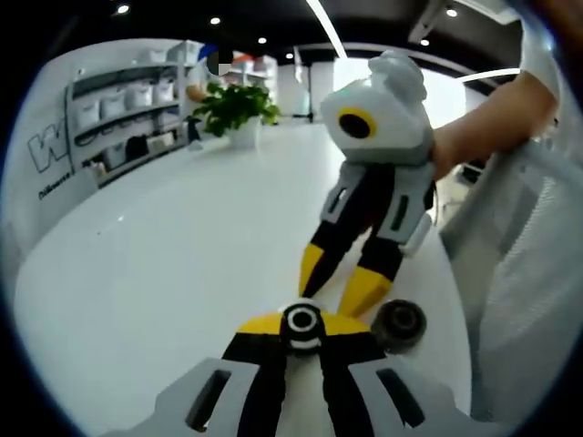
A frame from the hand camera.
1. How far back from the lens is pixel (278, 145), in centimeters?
75.0 centimeters or so.
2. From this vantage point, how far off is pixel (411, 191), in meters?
Pixel (411, 191) sits about 0.117 meters away.
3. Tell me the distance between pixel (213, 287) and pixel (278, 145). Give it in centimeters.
About 69.9 centimeters.
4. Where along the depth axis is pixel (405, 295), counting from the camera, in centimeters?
I'd say 15.1 centimeters.
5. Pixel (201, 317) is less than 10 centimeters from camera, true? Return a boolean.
False
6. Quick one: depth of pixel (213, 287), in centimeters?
It's 16.6 centimeters away.
